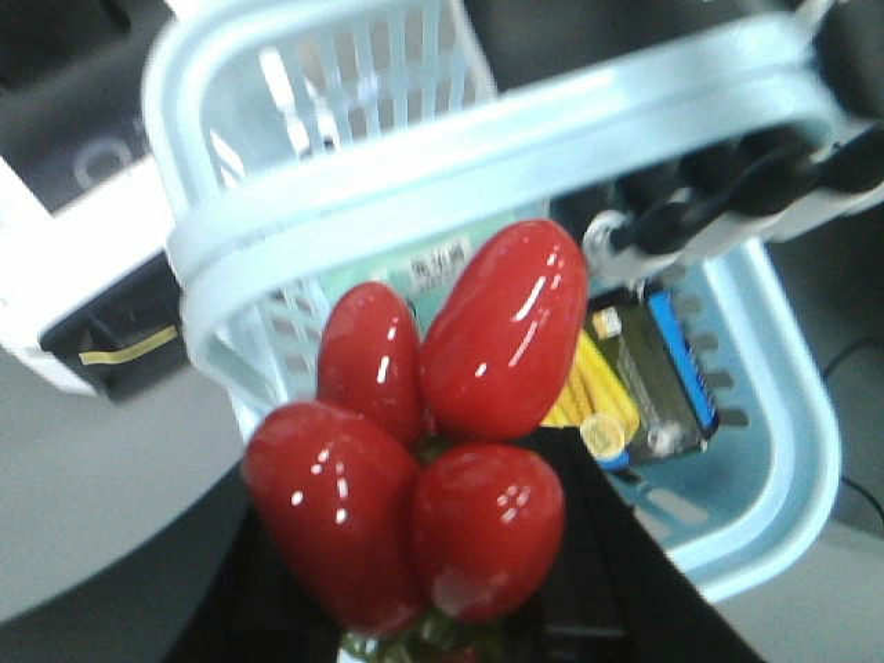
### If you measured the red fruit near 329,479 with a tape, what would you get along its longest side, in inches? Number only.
1.2

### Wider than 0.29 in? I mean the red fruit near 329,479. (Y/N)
Y

